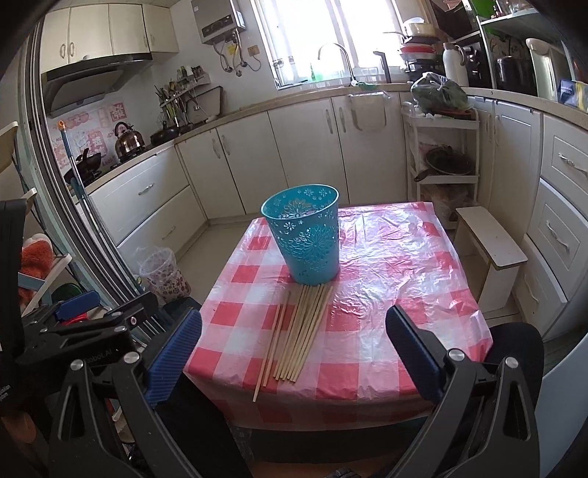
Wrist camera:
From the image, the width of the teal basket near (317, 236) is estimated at 11.3 cm.
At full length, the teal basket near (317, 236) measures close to 18.8 cm.
